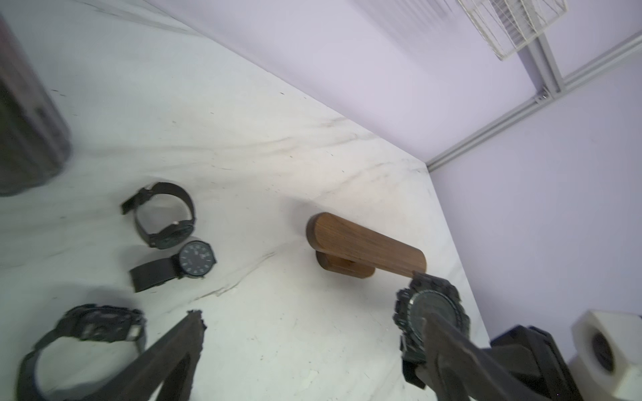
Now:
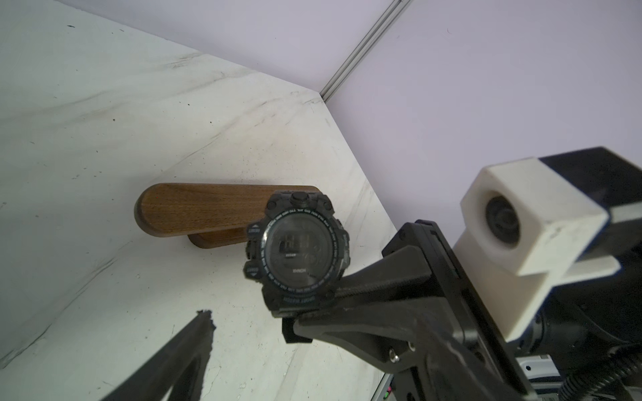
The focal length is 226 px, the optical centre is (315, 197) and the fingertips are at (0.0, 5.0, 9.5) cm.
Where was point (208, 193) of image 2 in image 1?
[350, 229]
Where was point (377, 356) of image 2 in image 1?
out of view
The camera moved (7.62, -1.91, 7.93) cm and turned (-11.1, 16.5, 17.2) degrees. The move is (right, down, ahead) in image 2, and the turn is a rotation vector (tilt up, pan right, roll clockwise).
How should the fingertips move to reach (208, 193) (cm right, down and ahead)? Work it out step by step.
Same point in image 1: (350, 229)
Lens distortion: small
Corrected for the turn = (350, 229) rotated by (11.1, -16.5, -17.2) degrees = (286, 183)
Shift in x = 286 - 208 = 78 px
Pixels from centre = 286 - 315 = -29 px
Depth = (focal length * move right - pixels from centre * move ahead) / shift = (226 * 7.62 - (-29) * 7.93) / 78 = (1722.12 - (-229.97)) / 78 = 1952.09 / 78 = 25.0 cm
Right of the camera = (x - centre x) * depth / focal length = (208 - 315) * 25.0 / 226 = -11.8 cm
Down from the camera = (y - centre y) * depth / focal length = (193 - 197) * 25.0 / 226 = -0.4 cm
Offset = (right, down, depth) - fingertips = (-11.8, -0.4, 25.0) - (0.0, 5.0, 9.5) = (-11.8, -5.4, 15.5) cm
Would closing now pinch that exact spot? no
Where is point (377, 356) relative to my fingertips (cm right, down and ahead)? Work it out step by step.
Same point in image 1: out of view, so can't triangulate
Depth ~ 13.9 cm
Right of the camera ~ 3.8 cm
Down from the camera ~ 9.2 cm
Offset = (right, down, depth) - fingertips = (3.8, 9.2, 13.9) - (0.0, 5.0, 9.5) = (3.8, 4.2, 4.4) cm
Would closing now pinch that exact spot? no
